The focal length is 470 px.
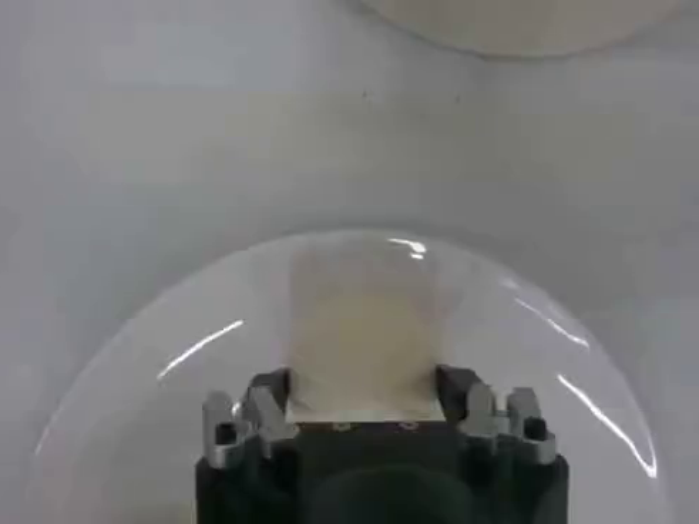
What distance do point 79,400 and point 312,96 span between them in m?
0.19

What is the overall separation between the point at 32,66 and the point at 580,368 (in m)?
0.32

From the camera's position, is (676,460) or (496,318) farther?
(676,460)

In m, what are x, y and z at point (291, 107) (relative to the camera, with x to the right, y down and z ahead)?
(-0.031, -0.082, 0.247)

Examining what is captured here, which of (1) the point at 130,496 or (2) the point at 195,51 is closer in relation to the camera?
(1) the point at 130,496

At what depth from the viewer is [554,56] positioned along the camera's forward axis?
25.9 cm

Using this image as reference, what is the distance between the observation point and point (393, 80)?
25.2cm

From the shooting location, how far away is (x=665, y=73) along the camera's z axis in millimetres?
263

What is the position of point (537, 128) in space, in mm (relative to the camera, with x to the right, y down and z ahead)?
(103, -73, 256)

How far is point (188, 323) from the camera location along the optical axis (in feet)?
0.70

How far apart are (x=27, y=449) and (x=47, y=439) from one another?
38 mm

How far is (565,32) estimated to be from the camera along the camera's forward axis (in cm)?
25.1

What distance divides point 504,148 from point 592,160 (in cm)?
5.0

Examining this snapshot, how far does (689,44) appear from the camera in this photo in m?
0.27

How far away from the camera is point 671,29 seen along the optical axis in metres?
0.27

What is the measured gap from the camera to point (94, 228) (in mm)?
236

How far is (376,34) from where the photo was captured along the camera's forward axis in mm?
253

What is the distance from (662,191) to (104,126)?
0.30m

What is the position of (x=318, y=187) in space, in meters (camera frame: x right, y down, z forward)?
(-0.017, -0.039, 0.245)

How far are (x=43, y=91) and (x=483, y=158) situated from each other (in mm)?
235
